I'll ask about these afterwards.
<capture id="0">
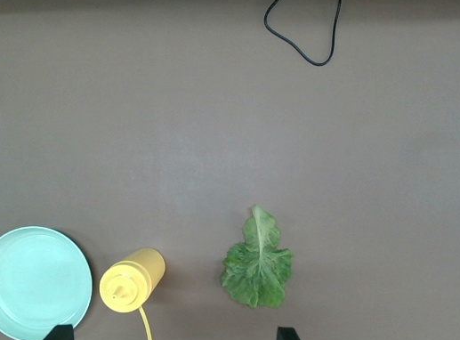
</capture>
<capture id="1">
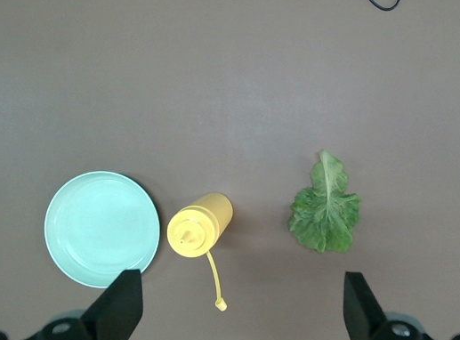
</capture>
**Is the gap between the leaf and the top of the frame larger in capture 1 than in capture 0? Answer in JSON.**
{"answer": "no"}

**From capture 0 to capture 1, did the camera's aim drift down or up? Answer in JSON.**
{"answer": "down"}

